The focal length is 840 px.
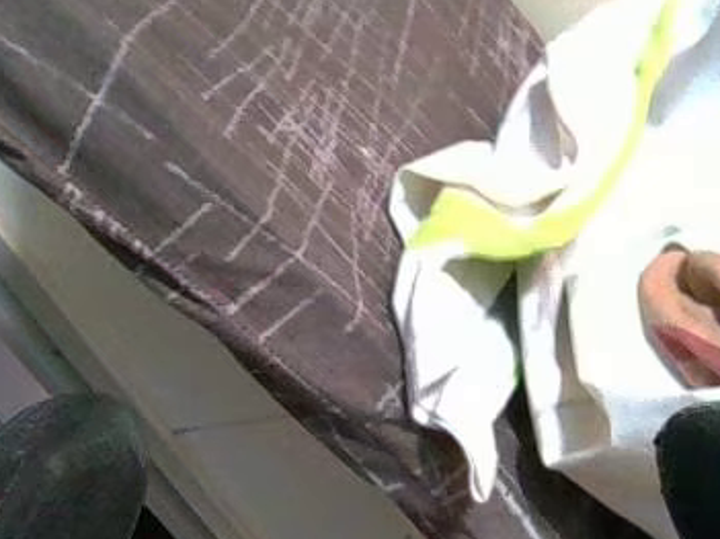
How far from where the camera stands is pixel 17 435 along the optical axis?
0.080m

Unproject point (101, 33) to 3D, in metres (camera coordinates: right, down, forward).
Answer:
(-0.082, -0.074, 0.270)

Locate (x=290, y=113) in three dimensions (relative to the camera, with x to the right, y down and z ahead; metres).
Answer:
(-0.027, -0.059, 0.326)

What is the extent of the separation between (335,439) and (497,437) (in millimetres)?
63

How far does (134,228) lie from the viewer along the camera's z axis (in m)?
0.279

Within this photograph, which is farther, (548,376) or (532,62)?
(532,62)

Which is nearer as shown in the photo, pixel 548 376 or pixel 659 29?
pixel 548 376

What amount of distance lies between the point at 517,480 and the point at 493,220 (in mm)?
104

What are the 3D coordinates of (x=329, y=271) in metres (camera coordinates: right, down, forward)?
(-0.011, 0.001, 0.300)

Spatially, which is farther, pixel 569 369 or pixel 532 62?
pixel 532 62

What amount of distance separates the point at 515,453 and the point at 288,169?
0.141 m

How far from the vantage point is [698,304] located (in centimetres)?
32.9

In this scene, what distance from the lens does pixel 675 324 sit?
324mm

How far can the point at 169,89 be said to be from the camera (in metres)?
0.281

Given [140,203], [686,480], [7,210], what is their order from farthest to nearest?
[7,210] → [140,203] → [686,480]

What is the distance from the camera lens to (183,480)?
24.50 inches

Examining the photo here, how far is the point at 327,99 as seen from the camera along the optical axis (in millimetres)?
351

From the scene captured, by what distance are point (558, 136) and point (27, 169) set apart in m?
0.215

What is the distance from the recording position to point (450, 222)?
1.099 feet

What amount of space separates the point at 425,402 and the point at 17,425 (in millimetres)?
228

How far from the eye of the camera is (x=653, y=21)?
0.392 m

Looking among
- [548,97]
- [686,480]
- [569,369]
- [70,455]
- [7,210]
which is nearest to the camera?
[70,455]
